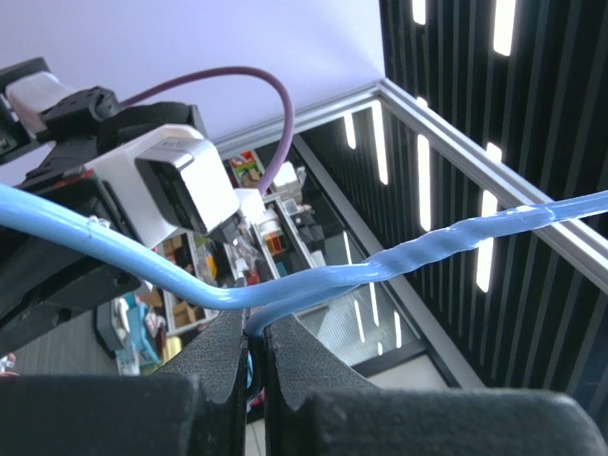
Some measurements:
Could you check if the spot at pixel 337,257 is closer to the camera than 3 m?
no
distance camera the spot at pixel 110,320
Roughly is fine. Tell me briefly.
Maybe 3.8 m.
Please tell me whether the spot at pixel 513,254 or the spot at pixel 532,101 is farther from the camera. Answer in a sentence.
That would be the spot at pixel 513,254.
Is the spot at pixel 304,345 less than 0.056 m from the camera?
no
Guess how far the spot at pixel 551,373 is from the lens. Roughly is fine. Tell me briefly.
Estimated at 3.0 m.
What distance is the spot at pixel 599,90 from the camera at? Roughly is fine. Tell me briefly.
About 1.9 m.
Now find how far the spot at pixel 513,254 is from the spot at pixel 599,90. Roughly is fine. Answer in a sentence.
I'd say 1.3 m.
